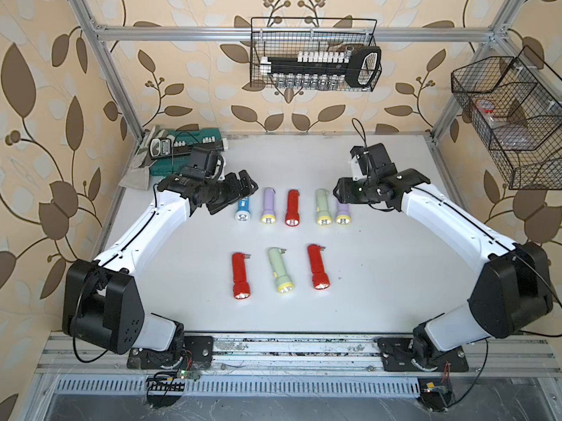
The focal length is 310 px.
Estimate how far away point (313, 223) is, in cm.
98.0
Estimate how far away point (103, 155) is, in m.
1.029
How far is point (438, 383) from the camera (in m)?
0.724
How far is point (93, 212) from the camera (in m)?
0.978
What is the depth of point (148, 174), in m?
1.055
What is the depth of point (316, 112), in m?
1.193
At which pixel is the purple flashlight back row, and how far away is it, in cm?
(268, 217), 96.9 cm
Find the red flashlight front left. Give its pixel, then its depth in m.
(242, 290), 0.834 m
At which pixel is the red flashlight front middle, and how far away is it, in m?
(321, 279), 0.850 m
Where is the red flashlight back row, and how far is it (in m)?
(292, 218), 0.963 m
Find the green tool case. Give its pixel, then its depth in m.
(163, 166), 1.066 m
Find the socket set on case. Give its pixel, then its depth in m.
(159, 147), 1.099 m
